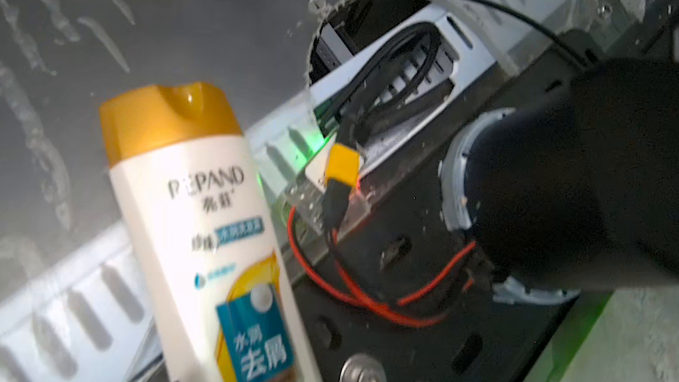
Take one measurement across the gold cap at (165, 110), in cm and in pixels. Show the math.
True span ≈ 1.7 cm
Endpoints: (159, 86), (174, 144)
Span in the image = √((174 - 159)² + (144 - 86)²) = 60 px
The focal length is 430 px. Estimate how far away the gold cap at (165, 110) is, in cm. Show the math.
Depth = focal length × true span / span in the image = 430 × 1.7 / 60 = 12.2 cm
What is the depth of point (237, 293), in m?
0.111
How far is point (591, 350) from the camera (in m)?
0.192
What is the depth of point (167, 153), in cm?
11.3
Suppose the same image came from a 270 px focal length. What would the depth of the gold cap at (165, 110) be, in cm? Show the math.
Depth = focal length × true span / span in the image = 270 × 1.7 / 60 = 7.7 cm
